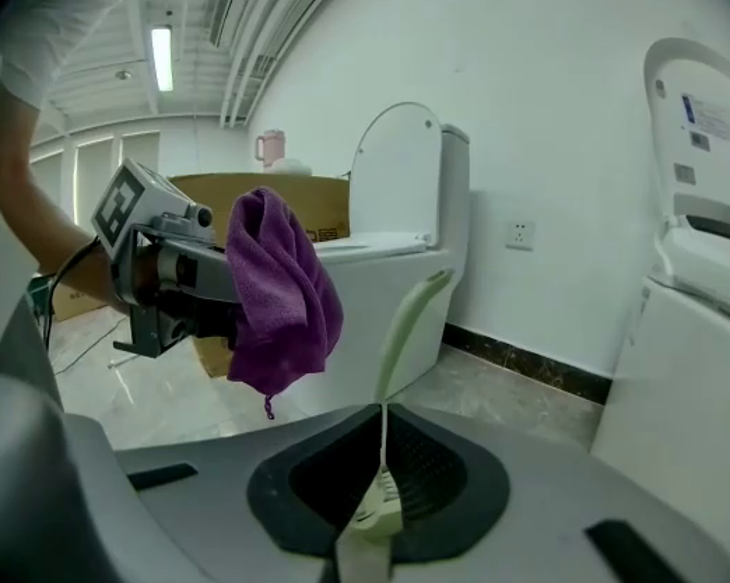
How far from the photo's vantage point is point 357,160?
687 millimetres

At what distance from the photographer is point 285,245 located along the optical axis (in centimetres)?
14.7

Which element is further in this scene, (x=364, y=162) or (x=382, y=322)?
(x=364, y=162)

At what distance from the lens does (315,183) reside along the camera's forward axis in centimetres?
73.2

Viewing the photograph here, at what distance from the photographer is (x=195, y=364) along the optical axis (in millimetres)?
705

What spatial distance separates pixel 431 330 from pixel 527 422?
1.211ft

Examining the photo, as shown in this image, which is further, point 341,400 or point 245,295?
point 341,400

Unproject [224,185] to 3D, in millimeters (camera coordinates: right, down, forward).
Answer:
(-429, -325, 550)

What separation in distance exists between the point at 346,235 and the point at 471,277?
0.518 m

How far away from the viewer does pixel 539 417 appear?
398 millimetres

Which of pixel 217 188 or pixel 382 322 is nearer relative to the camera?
pixel 382 322

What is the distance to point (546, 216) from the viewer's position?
45.3cm

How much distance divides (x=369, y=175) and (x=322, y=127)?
1.024m

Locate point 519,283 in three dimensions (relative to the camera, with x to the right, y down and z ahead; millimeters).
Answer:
(471, -31, 551)

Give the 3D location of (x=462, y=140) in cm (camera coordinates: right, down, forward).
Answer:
(25.6, -41.7, 47.4)

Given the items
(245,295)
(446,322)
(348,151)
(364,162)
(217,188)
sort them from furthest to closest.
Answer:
(348,151) → (446,322) → (364,162) → (217,188) → (245,295)

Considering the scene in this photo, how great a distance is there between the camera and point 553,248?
17.89 inches

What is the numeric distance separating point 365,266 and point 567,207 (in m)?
0.564

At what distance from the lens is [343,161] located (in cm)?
114.7

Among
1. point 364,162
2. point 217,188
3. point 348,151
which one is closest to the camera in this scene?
point 217,188

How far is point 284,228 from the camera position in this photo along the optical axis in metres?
0.146

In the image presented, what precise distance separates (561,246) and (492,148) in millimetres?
365

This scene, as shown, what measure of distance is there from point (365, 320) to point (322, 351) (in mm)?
258
